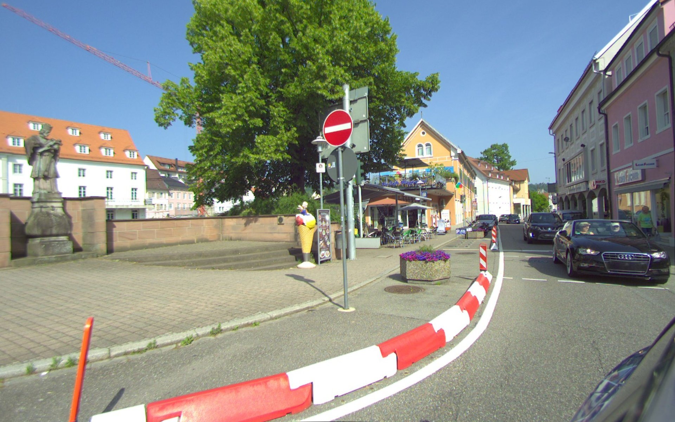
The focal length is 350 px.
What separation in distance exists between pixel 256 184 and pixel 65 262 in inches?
440

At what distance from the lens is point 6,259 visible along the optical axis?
7919 millimetres

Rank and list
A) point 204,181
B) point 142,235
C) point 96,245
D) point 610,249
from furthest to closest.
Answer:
point 204,181
point 142,235
point 96,245
point 610,249

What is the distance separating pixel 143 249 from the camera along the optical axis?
36.9 feet

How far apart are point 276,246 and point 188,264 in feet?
9.61

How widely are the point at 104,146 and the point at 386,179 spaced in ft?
159

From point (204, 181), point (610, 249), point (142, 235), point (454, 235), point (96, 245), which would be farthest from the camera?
point (454, 235)

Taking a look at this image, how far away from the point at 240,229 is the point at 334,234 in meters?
4.04

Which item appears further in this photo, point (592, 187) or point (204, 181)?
point (592, 187)

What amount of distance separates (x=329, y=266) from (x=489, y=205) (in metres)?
69.3

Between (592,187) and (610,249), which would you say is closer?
(610,249)

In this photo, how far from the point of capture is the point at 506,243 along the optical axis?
17.9m

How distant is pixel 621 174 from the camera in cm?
1956

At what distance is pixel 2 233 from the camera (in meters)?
7.88

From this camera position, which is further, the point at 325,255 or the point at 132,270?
the point at 325,255

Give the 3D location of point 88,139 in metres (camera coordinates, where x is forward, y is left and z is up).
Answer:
(58.66, 41.17, 10.95)

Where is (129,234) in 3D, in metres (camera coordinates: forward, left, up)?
(11.12, 6.49, -0.85)

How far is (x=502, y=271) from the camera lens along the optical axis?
9.05 meters

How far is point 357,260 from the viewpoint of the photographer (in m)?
11.9

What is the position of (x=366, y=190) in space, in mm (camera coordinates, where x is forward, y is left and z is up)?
(21279, -2047, 958)

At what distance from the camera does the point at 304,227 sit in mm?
10493

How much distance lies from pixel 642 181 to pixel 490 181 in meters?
59.6

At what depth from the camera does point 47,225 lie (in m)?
8.68
